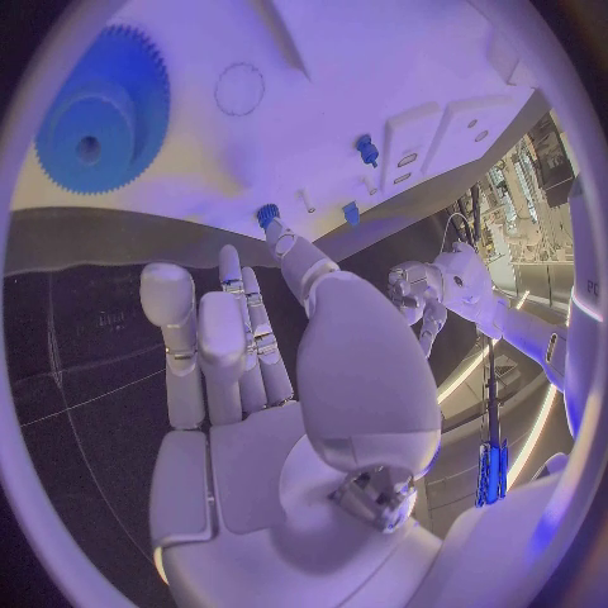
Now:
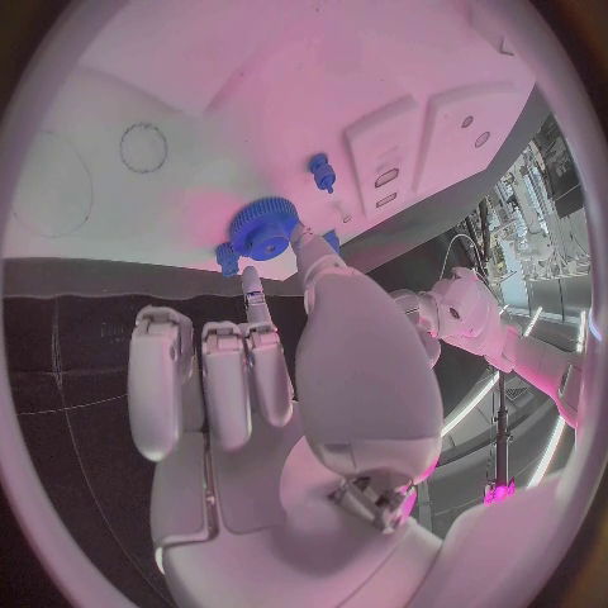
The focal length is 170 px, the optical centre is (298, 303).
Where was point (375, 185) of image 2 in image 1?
[398, 165]
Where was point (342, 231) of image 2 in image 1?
[364, 202]
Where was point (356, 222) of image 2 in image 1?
[376, 195]
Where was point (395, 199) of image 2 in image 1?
[409, 178]
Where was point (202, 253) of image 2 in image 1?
[246, 215]
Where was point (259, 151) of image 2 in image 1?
[328, 124]
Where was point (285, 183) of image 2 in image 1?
[336, 154]
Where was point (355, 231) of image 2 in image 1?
[372, 202]
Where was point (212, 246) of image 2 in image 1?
[256, 207]
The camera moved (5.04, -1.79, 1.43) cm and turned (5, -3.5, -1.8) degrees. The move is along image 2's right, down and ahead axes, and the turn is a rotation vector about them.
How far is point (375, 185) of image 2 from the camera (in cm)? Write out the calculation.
Match in image 1: (398, 165)
Lens distortion: too large to triangulate
Depth by eye ≈ 13.1 cm
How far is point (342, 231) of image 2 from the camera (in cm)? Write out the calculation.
Match in image 1: (364, 202)
Lens distortion: too large to triangulate
Depth by eye ≈ 21.6 cm
